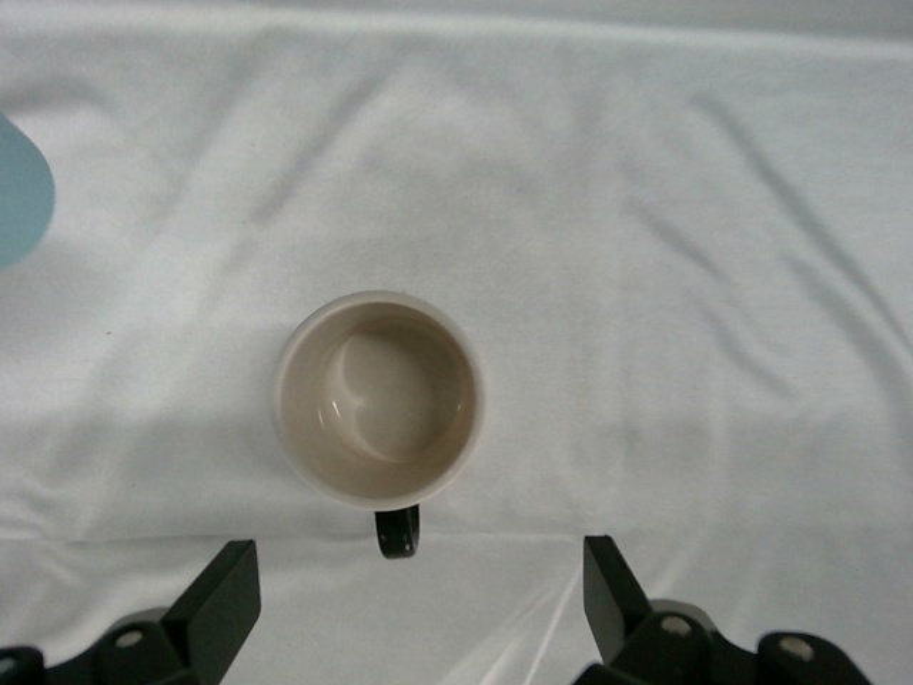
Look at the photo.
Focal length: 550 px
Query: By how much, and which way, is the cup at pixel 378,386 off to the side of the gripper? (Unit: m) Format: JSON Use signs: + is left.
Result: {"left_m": 0.035}
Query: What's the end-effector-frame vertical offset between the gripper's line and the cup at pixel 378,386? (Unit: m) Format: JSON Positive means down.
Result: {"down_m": -0.017}
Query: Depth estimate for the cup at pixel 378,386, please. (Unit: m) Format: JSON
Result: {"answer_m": 0.321}
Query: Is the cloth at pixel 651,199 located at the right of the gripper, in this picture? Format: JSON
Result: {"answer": true}
